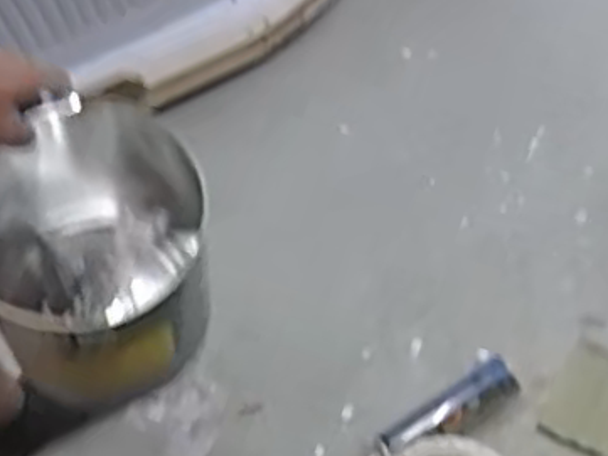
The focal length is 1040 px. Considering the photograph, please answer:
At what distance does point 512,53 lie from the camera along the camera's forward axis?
1426 millimetres

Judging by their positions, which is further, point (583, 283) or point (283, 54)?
point (283, 54)

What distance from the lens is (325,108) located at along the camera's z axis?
1449 millimetres

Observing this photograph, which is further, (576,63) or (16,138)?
(576,63)

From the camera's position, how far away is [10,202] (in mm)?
872

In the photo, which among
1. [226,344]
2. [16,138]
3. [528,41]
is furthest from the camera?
[528,41]

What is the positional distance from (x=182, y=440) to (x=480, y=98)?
0.603 m

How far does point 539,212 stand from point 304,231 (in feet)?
1.026

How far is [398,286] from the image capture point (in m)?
1.332

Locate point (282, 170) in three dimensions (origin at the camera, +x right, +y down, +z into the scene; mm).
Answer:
(-29, -78, 1419)

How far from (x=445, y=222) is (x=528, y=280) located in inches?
5.18

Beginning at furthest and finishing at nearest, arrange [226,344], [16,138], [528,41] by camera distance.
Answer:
1. [528,41]
2. [226,344]
3. [16,138]

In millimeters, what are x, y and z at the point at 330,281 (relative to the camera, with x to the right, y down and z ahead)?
(36, 70, 1342)

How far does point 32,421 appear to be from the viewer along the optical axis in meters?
1.193

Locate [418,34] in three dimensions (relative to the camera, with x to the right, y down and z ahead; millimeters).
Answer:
(163, -274, 1457)

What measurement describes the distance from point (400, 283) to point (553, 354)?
213mm

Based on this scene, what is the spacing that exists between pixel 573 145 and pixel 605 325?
247mm

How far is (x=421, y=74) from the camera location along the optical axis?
4.745 ft

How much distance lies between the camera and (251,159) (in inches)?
56.10

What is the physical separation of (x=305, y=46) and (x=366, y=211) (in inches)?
10.48

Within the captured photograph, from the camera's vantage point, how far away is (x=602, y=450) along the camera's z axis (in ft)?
4.052

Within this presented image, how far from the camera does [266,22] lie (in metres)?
1.379
